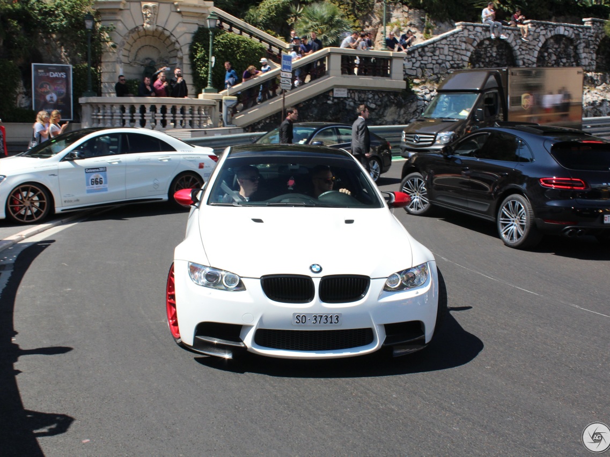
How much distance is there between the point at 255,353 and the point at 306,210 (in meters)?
1.47

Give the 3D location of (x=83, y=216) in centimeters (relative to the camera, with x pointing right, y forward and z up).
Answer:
(-383, 1219, 21)

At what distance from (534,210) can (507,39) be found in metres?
26.6

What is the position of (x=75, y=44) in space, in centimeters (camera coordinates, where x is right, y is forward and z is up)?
(-851, 2620, 684)

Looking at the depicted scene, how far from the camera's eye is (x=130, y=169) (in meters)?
12.1

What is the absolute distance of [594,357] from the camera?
5402mm

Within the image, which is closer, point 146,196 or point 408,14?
point 146,196

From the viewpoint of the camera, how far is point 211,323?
4.81m

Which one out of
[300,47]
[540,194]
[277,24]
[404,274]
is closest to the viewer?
[404,274]

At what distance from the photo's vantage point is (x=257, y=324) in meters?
4.67

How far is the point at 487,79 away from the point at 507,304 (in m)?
13.9

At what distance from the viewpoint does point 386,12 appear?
33.7 m

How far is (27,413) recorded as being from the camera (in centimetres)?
421

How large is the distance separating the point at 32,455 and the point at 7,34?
24.1m

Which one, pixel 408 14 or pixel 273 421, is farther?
pixel 408 14

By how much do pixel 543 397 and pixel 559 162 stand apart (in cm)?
565

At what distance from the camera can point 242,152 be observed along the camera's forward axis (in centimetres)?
676

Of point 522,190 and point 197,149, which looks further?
point 197,149

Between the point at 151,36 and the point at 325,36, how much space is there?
8353 millimetres

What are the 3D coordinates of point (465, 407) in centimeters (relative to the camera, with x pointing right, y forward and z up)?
(101, 439, -113)

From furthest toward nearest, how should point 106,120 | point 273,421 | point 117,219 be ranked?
point 106,120 > point 117,219 > point 273,421

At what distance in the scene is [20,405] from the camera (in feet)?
14.2

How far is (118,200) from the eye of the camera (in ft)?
39.7
